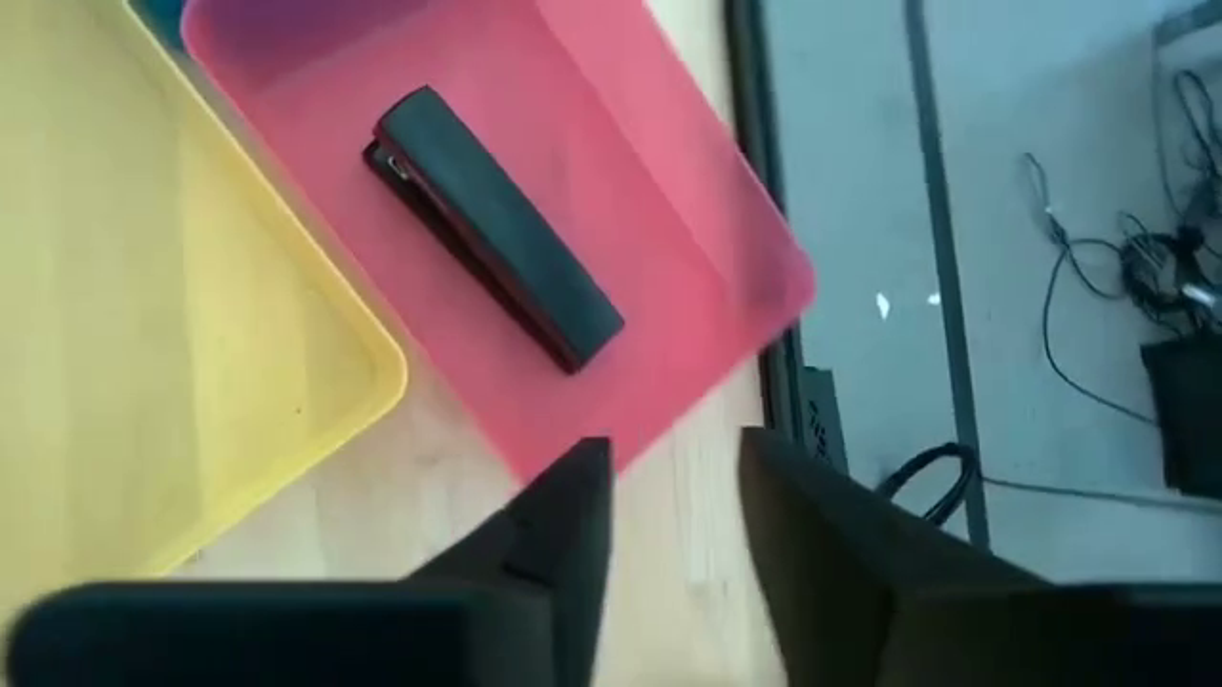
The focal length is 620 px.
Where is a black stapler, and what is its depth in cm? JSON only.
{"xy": [495, 228], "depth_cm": 27.9}
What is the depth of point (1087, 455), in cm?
173.7
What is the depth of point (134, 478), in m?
0.266
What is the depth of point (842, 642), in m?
0.067
